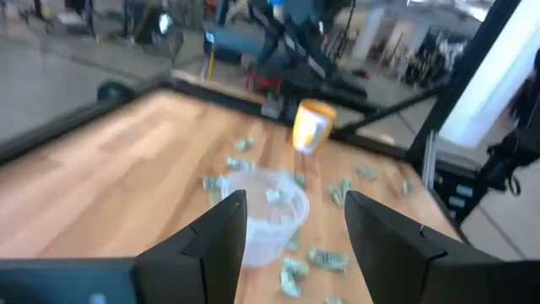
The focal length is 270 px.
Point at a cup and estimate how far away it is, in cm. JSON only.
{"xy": [308, 132], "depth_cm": 52.3}
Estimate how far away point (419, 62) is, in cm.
295.8
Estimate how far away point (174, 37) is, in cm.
325.8
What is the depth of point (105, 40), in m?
2.808
